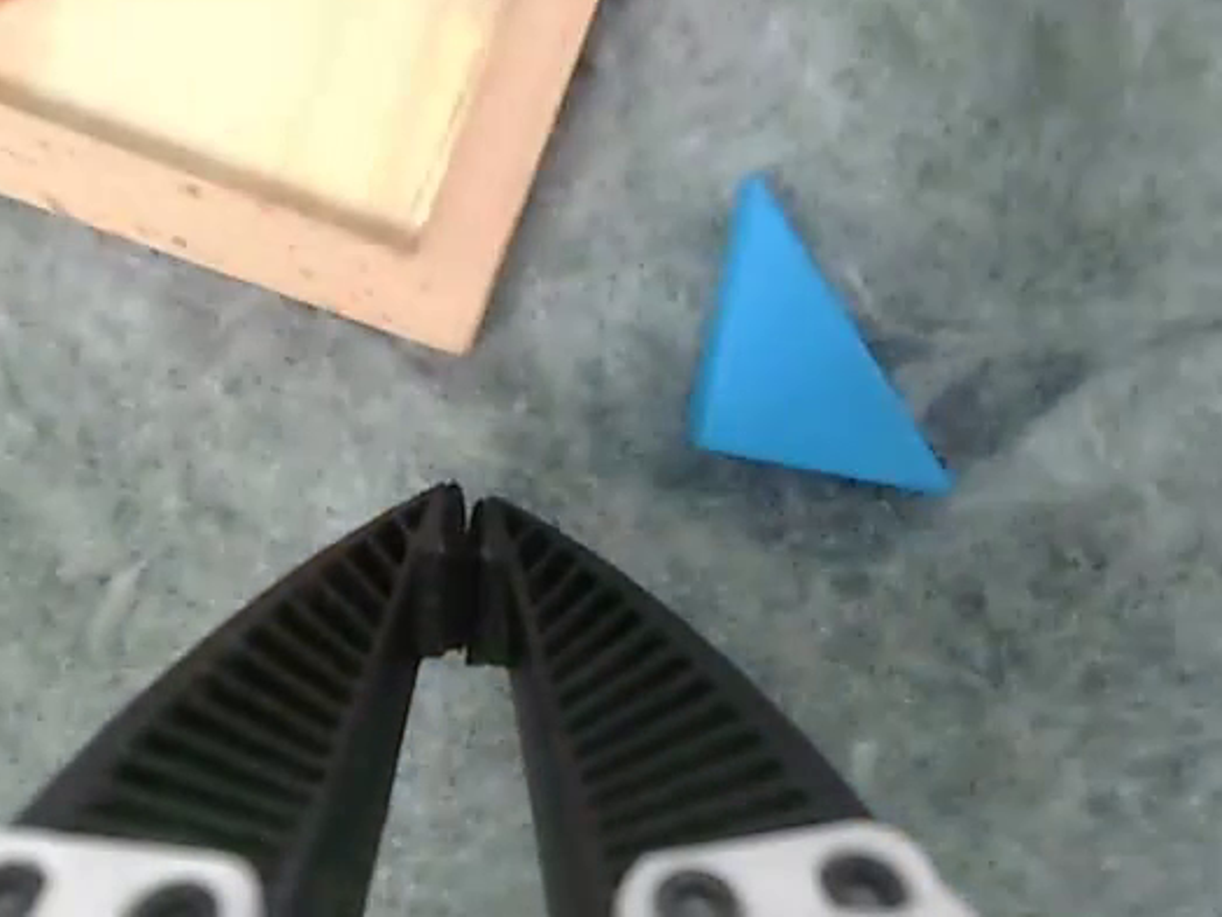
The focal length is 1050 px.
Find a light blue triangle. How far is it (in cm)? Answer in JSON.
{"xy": [789, 372], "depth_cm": 13.1}
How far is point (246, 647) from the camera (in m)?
0.094
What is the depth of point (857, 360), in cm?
13.1
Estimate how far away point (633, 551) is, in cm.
13.7
